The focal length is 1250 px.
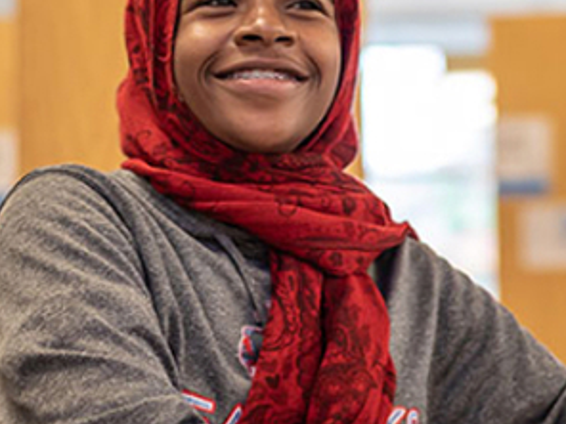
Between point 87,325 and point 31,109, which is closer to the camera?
point 87,325

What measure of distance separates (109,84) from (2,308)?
1.22 metres

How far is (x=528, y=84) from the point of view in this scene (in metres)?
5.60

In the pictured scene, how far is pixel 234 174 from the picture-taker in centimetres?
156

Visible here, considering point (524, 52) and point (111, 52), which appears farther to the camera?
point (524, 52)

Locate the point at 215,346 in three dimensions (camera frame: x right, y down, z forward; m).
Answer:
(-0.08, 0.15, 1.40)

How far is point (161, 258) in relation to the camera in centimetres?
141

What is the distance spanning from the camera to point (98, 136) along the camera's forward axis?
247cm

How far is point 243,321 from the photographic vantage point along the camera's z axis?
1.45 meters

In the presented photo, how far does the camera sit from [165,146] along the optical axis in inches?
61.5

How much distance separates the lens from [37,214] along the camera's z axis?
53.4 inches

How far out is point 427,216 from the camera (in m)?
9.68

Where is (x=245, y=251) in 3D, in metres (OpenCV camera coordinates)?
(-0.05, 0.05, 1.51)

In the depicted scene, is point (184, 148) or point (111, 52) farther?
point (111, 52)

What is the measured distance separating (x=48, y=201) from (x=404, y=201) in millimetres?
8383

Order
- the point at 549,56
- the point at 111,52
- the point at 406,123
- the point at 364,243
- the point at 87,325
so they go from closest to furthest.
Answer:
the point at 87,325
the point at 364,243
the point at 111,52
the point at 549,56
the point at 406,123

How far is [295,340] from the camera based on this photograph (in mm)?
1424

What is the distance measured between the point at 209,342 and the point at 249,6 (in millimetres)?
433

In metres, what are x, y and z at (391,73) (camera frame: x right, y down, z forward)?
(0.83, -1.07, 9.65)

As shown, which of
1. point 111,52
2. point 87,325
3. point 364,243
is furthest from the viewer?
point 111,52

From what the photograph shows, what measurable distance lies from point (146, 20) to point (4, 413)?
584 mm

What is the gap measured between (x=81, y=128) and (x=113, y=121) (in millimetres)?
65

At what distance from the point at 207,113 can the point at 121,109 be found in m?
0.18
